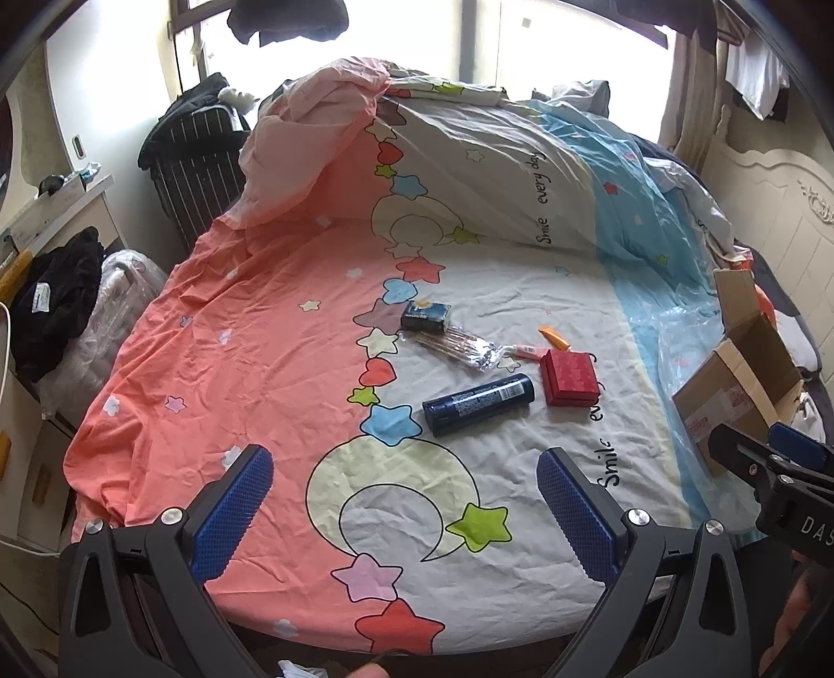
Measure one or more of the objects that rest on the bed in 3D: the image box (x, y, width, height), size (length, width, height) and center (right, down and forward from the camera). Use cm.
1. red box: [539, 349, 61, 58], [7.3, 6.8, 3.5], [20.3, 5.4, 39.6] cm
2. small dark blue box: [401, 301, 50, 33], [6.3, 4.3, 3.1], [1.3, -3.0, 46.0] cm

